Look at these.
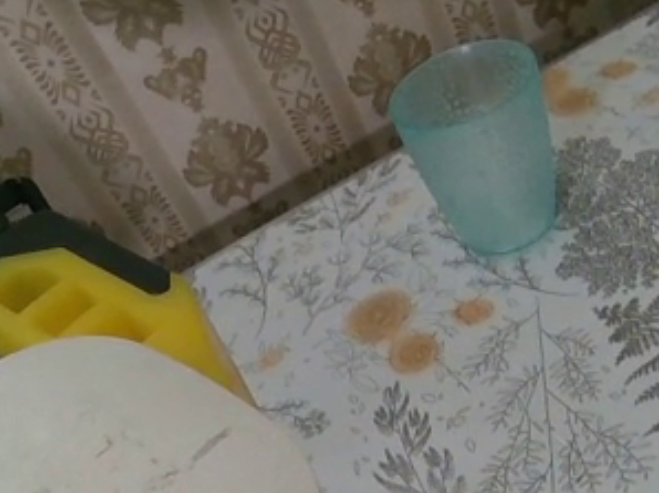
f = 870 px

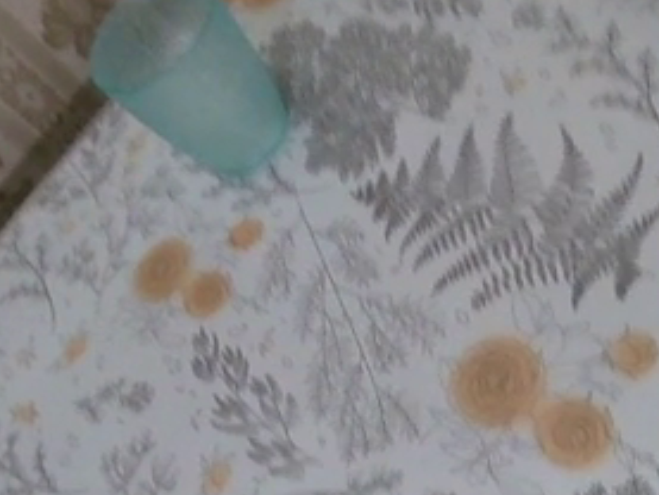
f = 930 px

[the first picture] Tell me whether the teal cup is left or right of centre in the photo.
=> right
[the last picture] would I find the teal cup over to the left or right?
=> left
